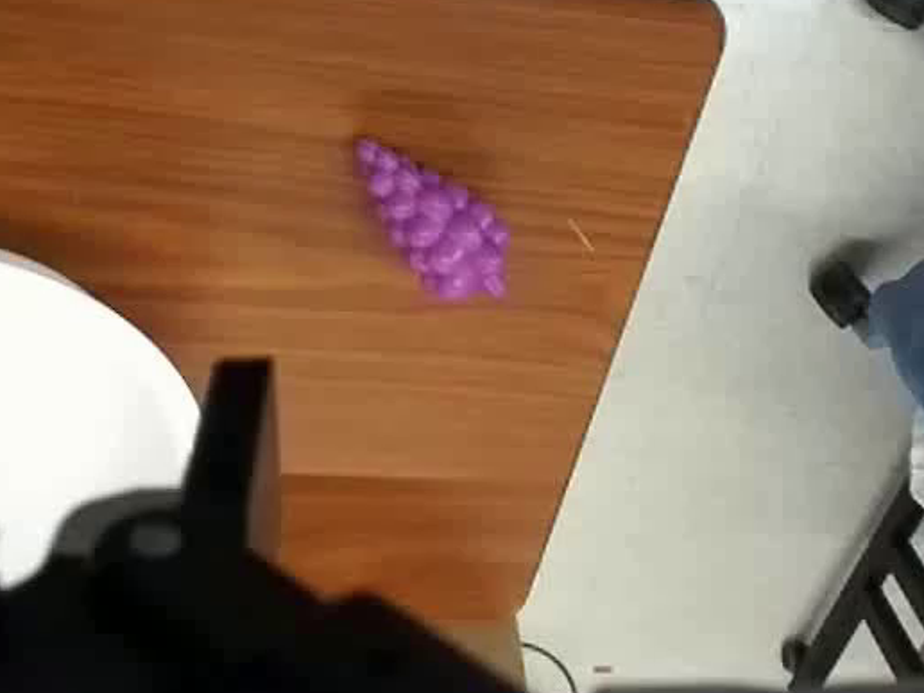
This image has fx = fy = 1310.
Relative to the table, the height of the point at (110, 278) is 0 mm.
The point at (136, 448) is 24 mm above the table.
